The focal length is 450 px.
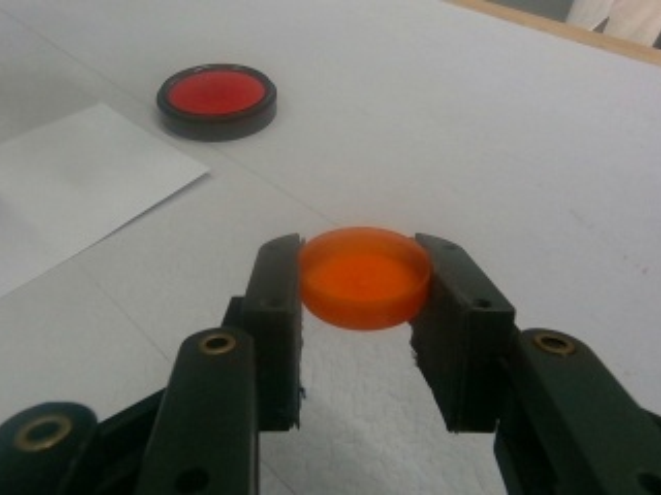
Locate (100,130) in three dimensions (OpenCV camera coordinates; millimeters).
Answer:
(-129, -65, 246)

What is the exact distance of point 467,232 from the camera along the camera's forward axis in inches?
8.06

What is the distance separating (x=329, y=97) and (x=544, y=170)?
13.2 cm

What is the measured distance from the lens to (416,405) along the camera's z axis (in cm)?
14.7

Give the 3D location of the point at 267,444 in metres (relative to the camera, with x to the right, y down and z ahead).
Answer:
(-0.019, 0.060, 0.135)

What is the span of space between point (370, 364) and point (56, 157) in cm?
19.2

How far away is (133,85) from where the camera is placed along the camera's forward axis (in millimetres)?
282

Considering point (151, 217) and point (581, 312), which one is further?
point (151, 217)

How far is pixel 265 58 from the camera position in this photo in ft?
1.037

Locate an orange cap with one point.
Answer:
[364,275]

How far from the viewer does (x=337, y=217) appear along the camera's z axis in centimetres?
20.7

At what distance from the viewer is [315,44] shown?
33.8 cm

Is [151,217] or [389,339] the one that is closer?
[389,339]

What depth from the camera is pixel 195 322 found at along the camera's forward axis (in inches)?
6.44

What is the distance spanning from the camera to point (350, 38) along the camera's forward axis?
34.9cm

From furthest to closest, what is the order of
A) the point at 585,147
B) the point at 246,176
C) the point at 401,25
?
the point at 401,25 → the point at 585,147 → the point at 246,176

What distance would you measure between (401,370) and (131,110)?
218 millimetres

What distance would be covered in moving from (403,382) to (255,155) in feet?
0.466
